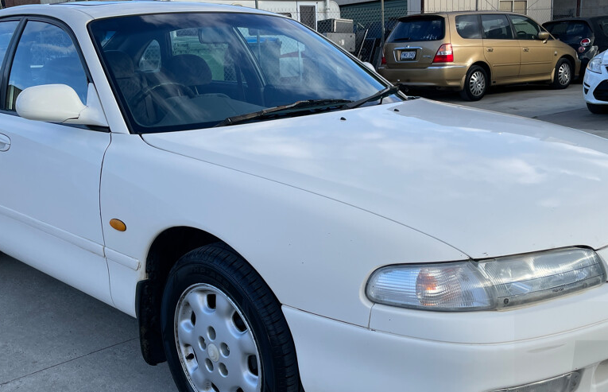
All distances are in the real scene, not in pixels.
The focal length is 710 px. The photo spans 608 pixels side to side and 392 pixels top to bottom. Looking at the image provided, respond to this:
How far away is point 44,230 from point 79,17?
966mm

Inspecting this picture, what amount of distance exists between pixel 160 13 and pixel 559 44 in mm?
12710

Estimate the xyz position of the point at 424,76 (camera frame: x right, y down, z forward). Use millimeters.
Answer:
(2093, -2055, 12488)

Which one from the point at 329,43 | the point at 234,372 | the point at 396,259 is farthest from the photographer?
the point at 329,43

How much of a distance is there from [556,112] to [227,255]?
9554 mm

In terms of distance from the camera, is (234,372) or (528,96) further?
(528,96)

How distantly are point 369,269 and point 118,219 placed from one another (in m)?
1.17

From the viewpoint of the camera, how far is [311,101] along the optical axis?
3.15 m

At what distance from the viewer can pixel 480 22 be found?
1309 cm

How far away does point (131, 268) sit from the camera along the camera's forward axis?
272cm

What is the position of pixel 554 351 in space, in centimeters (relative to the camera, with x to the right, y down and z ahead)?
(68, 42, 193)

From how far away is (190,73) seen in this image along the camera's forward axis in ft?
10.2

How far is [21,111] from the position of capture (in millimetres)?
2884

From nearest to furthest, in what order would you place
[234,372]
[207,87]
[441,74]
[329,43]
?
[234,372]
[207,87]
[329,43]
[441,74]

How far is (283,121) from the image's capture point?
9.49 ft

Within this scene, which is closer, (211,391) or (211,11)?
(211,391)

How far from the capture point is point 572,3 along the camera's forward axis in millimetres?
21994

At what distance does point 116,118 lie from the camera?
9.33 feet

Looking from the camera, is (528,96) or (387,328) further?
(528,96)

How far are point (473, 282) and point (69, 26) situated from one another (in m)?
2.24

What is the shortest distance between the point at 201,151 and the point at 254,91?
2.19ft

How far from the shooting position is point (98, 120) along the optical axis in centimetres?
288

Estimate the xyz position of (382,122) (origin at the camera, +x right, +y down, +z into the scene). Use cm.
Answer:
(32, -30, 295)
